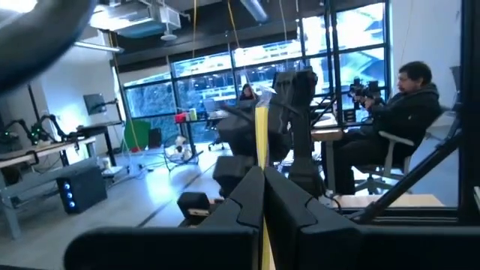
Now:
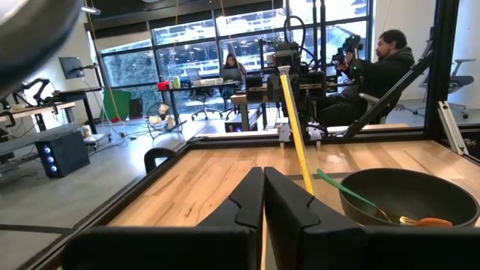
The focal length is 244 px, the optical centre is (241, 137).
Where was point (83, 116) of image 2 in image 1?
[104, 147]
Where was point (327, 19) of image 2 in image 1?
[340, 48]
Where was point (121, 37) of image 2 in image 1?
[143, 70]
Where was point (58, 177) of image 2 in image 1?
[75, 213]
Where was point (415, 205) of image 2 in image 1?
out of view
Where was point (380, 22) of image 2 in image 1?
[398, 49]
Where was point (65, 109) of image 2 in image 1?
[86, 144]
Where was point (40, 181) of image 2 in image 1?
[58, 217]
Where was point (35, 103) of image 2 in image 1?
[59, 139]
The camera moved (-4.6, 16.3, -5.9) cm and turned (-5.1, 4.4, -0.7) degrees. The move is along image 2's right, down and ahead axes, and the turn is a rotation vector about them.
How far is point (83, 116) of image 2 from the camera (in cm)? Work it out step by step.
Match in image 1: (104, 147)
Lens distortion: small
Without the rotation = (104, 147) rotated by (5.1, -4.4, 0.7) degrees = (78, 123)
Disparity in y = 123 - 116 = 7 px, too small to triangulate
Estimated depth ≈ 423.7 cm
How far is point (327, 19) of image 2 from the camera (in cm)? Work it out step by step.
Match in image 1: (340, 48)
Lens distortion: small
Without the rotation = (340, 48) rotated by (5.1, -4.4, 0.7) degrees = (323, 27)
Disparity in y = 27 - 19 = 8 px, too small to triangulate
Estimated depth ≈ 417.6 cm
